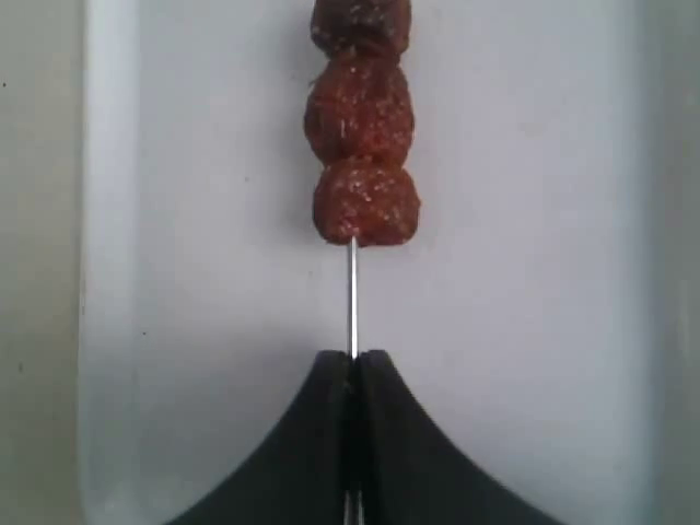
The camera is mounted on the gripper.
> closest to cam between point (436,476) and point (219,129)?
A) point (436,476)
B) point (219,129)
A
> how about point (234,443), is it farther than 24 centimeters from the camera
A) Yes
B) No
B
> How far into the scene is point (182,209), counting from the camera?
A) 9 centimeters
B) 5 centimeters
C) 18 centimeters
C
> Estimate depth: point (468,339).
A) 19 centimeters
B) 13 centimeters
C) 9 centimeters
B
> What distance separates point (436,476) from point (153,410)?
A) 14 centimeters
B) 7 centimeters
A
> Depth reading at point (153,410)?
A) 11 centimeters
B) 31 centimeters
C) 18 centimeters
C
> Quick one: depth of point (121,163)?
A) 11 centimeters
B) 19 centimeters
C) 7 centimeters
B
